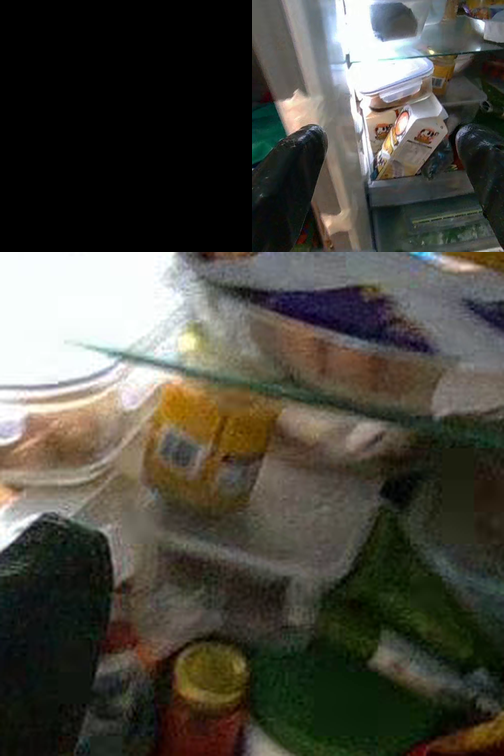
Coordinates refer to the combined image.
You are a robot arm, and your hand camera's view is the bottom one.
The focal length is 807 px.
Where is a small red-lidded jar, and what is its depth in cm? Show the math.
Position in the image: (196, 731)
Endpoints: (160, 722), (244, 739)
Size in pixels = sqrt((244 - 160)^2 + (739 - 722)^2) = 86 px
Actual size ≈ 4.3 cm
Distance = focal length * actual size / size in pixels = 807 * 4.3 / 86 = 40.4 cm
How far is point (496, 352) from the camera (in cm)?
25.6
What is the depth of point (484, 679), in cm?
40.9
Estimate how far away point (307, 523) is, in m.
0.432
